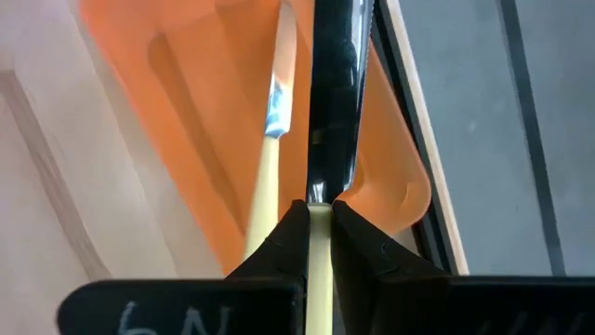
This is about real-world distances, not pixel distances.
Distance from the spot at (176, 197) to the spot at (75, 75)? Estimated: 10.2 cm.
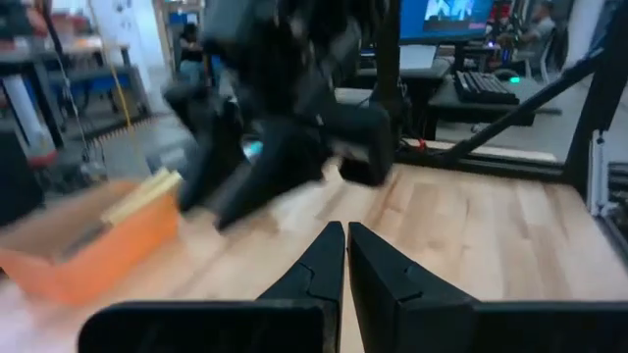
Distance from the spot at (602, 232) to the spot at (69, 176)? Estimated: 361.5 cm.
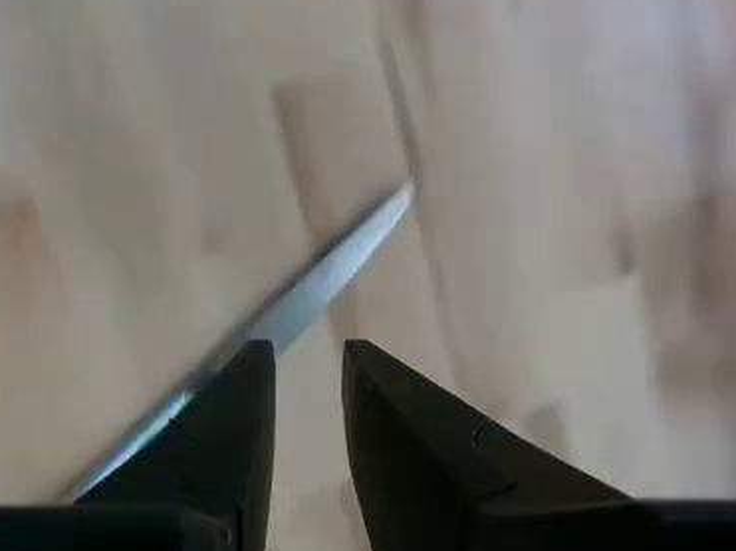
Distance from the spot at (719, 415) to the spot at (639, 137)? Estimated: 13.7 cm.
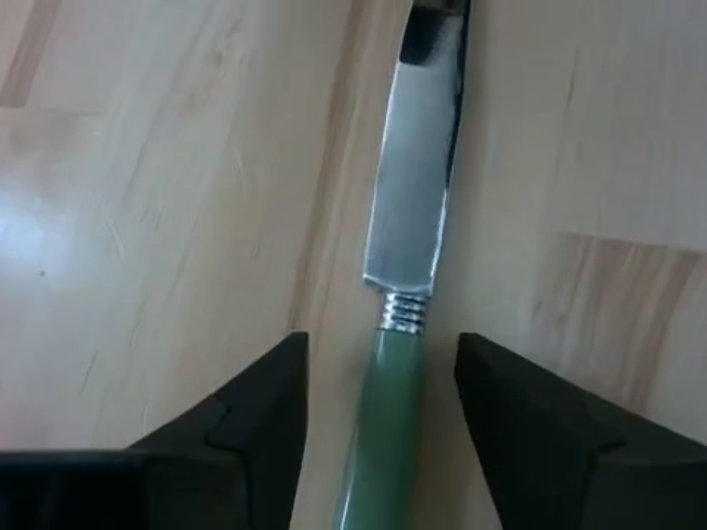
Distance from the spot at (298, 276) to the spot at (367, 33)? Estimated: 6.6 cm.
